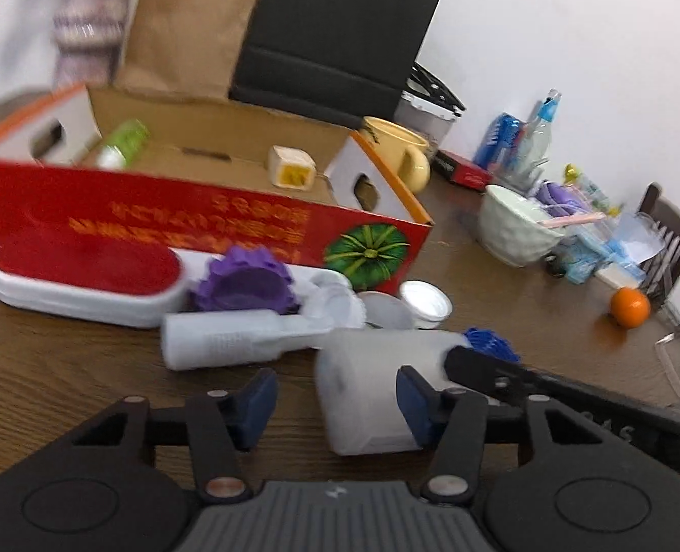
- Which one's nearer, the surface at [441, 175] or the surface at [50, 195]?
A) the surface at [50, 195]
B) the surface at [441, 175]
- A
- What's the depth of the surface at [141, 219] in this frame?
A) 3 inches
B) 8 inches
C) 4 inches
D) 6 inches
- B
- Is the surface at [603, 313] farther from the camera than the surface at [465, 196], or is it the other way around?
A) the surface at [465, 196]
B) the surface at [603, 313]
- A
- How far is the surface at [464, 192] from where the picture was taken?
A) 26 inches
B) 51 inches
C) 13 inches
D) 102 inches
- A
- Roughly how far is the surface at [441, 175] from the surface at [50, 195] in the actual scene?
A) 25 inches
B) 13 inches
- A
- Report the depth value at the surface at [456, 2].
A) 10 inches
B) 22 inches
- B
